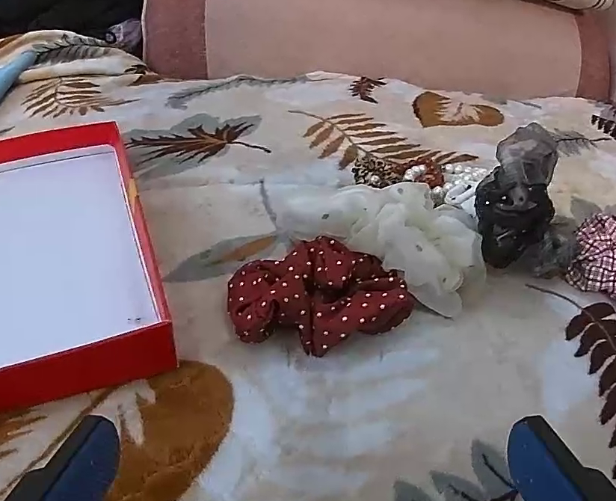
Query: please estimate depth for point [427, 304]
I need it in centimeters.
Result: About 24.3 cm from the camera.
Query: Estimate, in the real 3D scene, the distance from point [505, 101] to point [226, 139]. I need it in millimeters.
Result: ~435 mm
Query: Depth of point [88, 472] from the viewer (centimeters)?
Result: Looks like 8.5 cm.
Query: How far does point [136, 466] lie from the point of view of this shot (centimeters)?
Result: Estimated at 15.7 cm.
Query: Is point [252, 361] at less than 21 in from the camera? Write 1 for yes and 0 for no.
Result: 1
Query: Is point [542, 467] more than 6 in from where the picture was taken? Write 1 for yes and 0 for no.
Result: 0
